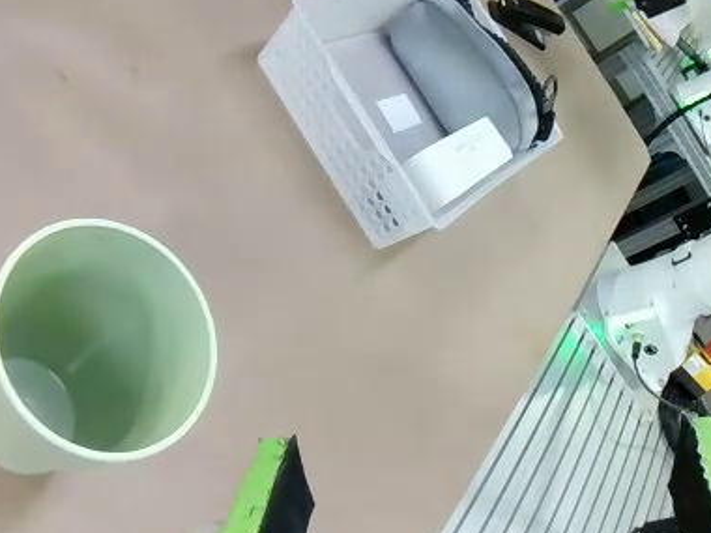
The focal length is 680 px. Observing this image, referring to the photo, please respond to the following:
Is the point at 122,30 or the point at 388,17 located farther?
the point at 388,17

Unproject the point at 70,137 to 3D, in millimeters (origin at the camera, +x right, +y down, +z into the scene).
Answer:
(-190, -83, 418)

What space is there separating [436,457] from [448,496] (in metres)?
0.033

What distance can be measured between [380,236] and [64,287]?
316 millimetres

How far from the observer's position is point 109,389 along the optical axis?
336mm

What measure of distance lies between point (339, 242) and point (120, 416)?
26.0cm

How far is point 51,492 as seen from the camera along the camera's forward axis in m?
0.334

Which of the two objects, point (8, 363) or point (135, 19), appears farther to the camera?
point (135, 19)

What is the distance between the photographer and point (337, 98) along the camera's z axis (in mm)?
508

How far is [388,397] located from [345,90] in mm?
234

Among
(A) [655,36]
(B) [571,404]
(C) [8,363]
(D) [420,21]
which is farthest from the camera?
(A) [655,36]

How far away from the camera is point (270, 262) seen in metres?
0.489

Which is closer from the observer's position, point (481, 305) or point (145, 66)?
point (145, 66)

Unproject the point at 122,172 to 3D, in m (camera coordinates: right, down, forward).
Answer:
(-0.157, -0.061, 0.435)

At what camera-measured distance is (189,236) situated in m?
0.452

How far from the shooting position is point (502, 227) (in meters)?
0.692

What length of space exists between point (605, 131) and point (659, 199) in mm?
1406

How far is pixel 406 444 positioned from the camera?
0.506 meters

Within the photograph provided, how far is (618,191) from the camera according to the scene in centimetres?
91.2

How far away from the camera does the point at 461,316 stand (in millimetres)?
598

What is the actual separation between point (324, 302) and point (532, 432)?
1.432 ft

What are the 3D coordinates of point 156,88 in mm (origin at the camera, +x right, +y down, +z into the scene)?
(-149, -128, 475)

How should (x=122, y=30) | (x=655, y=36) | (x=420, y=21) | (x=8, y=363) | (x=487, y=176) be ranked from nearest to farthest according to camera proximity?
(x=8, y=363), (x=122, y=30), (x=487, y=176), (x=420, y=21), (x=655, y=36)
